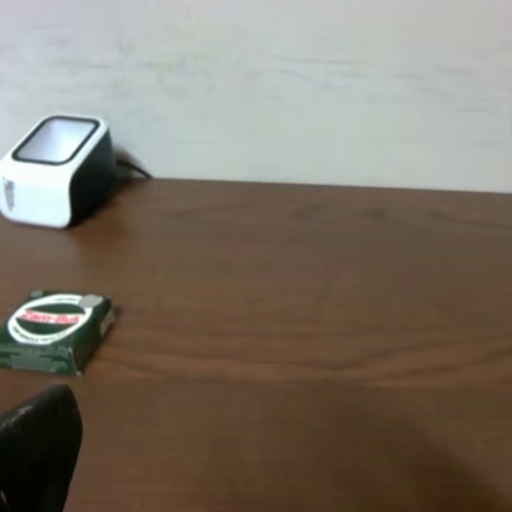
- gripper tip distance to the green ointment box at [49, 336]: 11.1 in
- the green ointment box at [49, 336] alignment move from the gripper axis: left: 6.9 in, down: 4.4 in
